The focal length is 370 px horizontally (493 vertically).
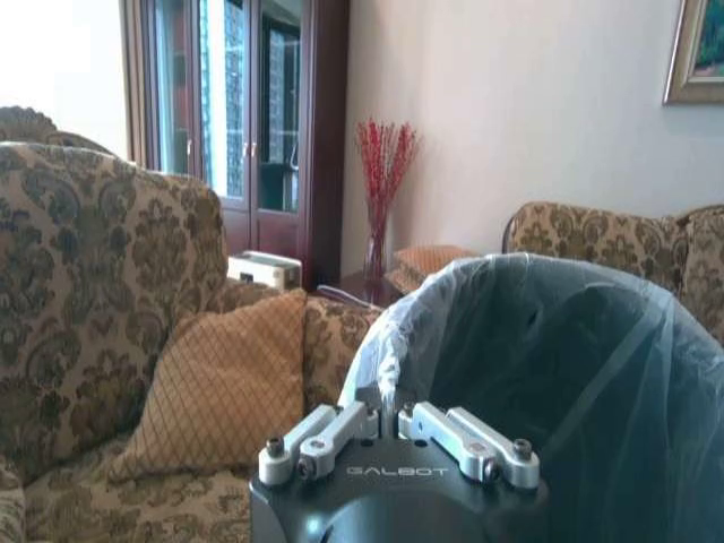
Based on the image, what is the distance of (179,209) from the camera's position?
118.5 cm

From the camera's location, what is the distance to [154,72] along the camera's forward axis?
2.724 m

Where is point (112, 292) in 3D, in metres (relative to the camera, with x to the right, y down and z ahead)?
(-0.675, 0.044, 0.977)

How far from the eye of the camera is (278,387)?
0.972 metres

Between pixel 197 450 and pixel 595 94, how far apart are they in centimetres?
222.5

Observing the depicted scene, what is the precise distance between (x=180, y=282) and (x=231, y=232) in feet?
4.619

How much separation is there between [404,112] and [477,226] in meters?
0.733

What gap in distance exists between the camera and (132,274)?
3.376ft

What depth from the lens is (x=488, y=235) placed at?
88.27 inches

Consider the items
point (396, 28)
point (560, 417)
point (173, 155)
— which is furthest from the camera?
point (173, 155)

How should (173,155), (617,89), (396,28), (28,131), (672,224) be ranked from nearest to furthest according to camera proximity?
(28,131), (672,224), (617,89), (396,28), (173,155)

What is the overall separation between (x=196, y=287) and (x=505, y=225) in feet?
5.671

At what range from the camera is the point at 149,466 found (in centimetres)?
83.3

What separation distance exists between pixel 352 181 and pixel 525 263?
2.376m

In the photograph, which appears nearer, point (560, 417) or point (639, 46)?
point (560, 417)

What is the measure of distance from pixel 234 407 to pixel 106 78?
2615 millimetres

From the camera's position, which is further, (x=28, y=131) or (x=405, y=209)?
(x=405, y=209)

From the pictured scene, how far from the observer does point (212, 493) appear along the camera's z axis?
79.7 cm

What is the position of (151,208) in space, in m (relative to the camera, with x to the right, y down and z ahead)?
(-0.642, -0.139, 1.099)

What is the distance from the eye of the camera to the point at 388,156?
2.376 metres

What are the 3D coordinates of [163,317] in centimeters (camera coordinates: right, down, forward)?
(-60.6, 10.6, 110.0)

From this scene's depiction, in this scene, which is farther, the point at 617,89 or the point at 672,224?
the point at 617,89

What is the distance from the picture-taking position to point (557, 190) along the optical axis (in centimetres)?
207.3
